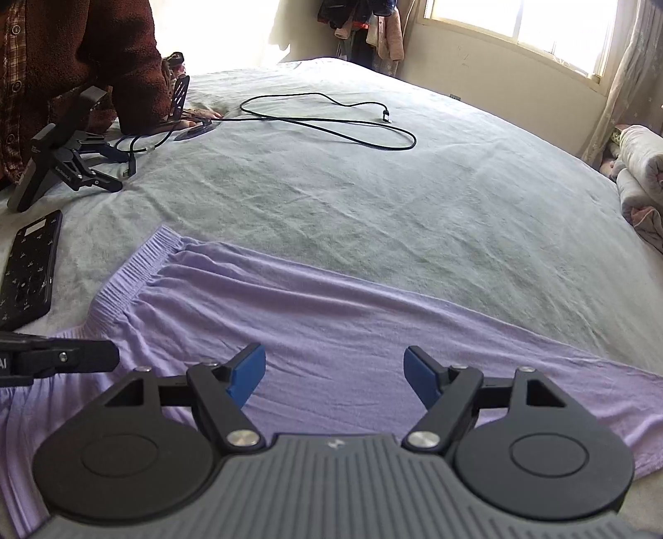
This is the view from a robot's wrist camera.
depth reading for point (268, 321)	20.0 cm
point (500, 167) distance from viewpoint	51.1 cm
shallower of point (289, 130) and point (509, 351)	point (509, 351)
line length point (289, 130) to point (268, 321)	38.3 cm
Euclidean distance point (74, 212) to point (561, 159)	118.9 cm
